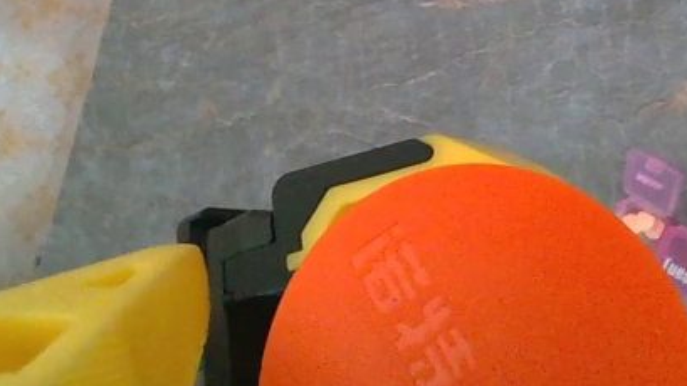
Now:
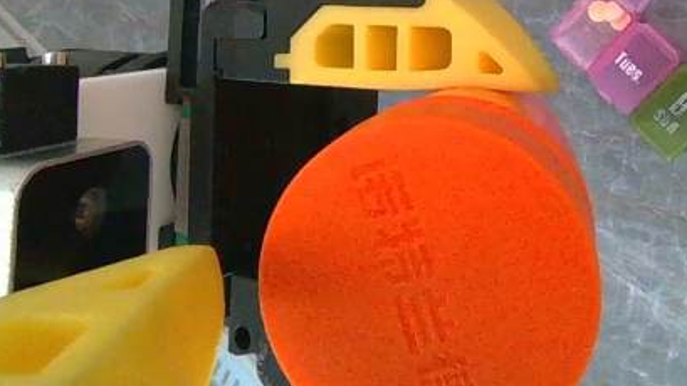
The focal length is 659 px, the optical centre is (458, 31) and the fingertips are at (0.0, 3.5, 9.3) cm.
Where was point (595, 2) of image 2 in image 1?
[626, 216]
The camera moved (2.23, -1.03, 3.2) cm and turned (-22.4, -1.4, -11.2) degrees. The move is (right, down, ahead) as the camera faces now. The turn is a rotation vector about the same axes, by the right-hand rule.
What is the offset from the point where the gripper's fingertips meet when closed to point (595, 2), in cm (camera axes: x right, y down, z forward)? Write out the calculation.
Match in image 1: (626, 216)
Lens distortion: small
With the camera's turn undone = (626, 216) rotated by (22.4, 1.4, 11.2) degrees = (623, -15)
Disparity in x = 623 - 595 = 28 px
Pixels from centre = 623 - 458 = 165 px
Depth = (focal length × move right - pixels from centre × move ahead) / disparity = (659 × 2.23 - 165 × 3.2) / 28 = (1469.57 - 528) / 28 = 941.57 / 28 = 33.6 cm
Right of the camera = (x - centre x) × depth / focal length = (595 - 458) × 33.6 / 659 = 7.0 cm
Down from the camera = (y - centre y) × depth / focal length = (2 - 31) × 33.6 / 659 = -1.5 cm
From the fingertips = (right, down, depth) - fingertips = (7.0, -1.5, 33.6) - (0.0, 3.5, 9.3) = (7.0, -5.0, 24.3) cm
Would closing now pinch that exact spot? no
